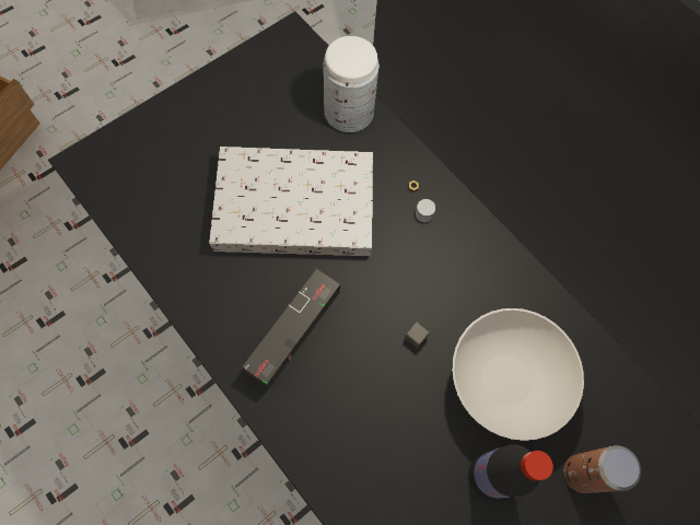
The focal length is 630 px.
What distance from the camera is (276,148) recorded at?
1.073m

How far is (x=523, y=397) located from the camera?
3.042 feet

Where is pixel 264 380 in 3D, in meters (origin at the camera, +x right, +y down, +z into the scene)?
(-0.120, 0.165, 0.894)

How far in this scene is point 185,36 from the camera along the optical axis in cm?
193.2

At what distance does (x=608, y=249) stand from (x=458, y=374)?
504 mm

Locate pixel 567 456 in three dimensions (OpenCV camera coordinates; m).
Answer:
(0.311, 0.278, 0.902)

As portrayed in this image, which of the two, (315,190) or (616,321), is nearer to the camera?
(315,190)

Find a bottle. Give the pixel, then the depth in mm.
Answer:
(509, 471), 728 mm

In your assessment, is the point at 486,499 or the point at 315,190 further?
the point at 315,190

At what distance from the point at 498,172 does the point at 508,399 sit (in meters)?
0.609

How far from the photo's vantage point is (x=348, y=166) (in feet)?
3.361

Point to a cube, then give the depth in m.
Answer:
(417,335), 0.936 m

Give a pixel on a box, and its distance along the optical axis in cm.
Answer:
(291, 328), 92.2 cm

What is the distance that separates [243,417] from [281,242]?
0.264 m

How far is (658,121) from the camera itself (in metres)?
0.931

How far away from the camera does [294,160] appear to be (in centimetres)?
102.6

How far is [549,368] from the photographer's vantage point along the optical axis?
3.054 feet

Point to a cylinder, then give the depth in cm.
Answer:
[424,210], 101.0 cm

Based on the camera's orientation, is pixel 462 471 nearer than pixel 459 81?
Yes

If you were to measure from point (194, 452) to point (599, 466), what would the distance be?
1.007 metres

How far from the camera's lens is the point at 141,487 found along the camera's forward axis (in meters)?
1.466
